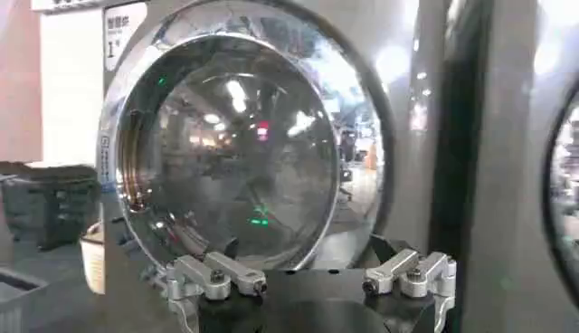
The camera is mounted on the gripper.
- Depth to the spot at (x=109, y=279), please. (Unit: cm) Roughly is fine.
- I'd estimate 69 cm.
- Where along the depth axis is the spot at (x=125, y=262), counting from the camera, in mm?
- I'd say 662 mm.
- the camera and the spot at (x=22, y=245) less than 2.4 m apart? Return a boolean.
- True
